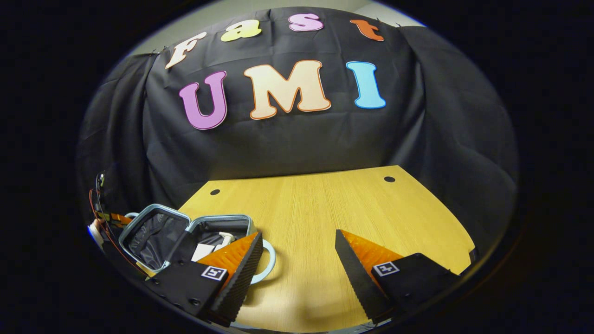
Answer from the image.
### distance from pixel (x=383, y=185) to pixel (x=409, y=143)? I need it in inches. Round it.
15

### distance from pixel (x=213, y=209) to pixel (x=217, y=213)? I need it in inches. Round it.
2

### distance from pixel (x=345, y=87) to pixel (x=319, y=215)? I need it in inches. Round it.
25

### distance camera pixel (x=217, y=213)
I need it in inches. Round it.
21

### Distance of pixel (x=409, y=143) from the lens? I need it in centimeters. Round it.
67

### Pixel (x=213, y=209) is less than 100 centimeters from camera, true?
yes

